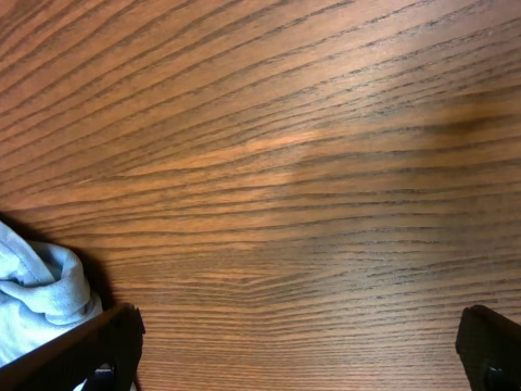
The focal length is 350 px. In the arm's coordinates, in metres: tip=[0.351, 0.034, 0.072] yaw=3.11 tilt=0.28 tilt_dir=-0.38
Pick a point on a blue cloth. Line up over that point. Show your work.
Blue cloth: at (26, 299)
Where the gripper would land: (345, 214)
Gap right in the picture: about -0.182 m
Gap up in the picture: about -0.064 m
Picture right, in the arm's axes = (cos(yaw), sin(yaw)) = (cos(3.11), sin(3.11)) = (-1.000, 0.032)
Picture up, in the arm's axes = (-sin(yaw), cos(yaw)) = (-0.032, -1.000)
Move = gap right * picture right + gap up * picture up = -0.182 * (-1.000, 0.032) + (-0.064) * (-0.032, -1.000) = (0.184, 0.058) m
Target = tip + move = (0.351, 0.034) + (0.184, 0.058) = (0.535, 0.092) m
Length of the move = sqrt(0.184^2 + 0.058^2) = 0.193 m
Lined up to begin with (within 0.02 m)? 0.193 >= 0.02, so no
